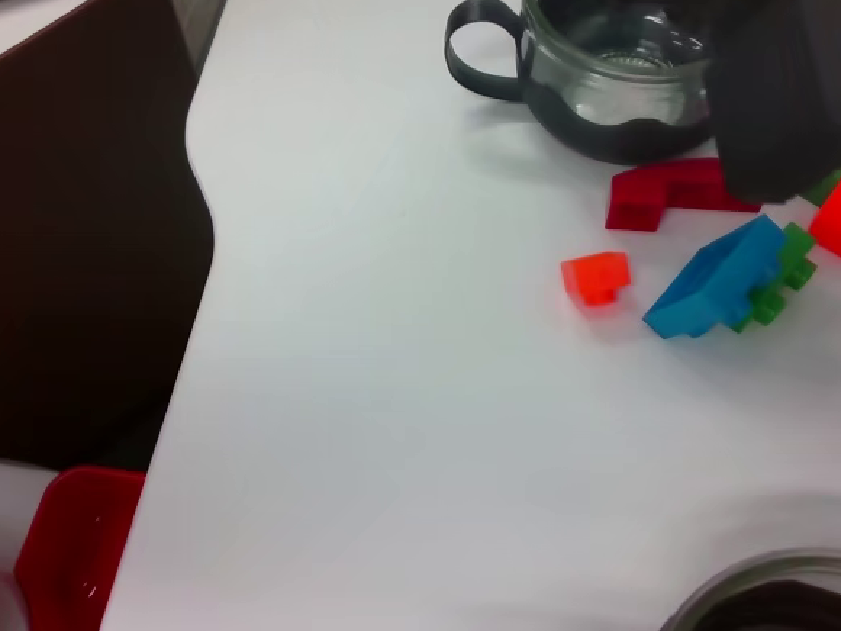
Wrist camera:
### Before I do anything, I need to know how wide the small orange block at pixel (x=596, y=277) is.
1.9 cm.

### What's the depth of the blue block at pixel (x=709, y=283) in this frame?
23.2 cm.

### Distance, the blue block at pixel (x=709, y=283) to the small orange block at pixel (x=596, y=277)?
3.2 cm.

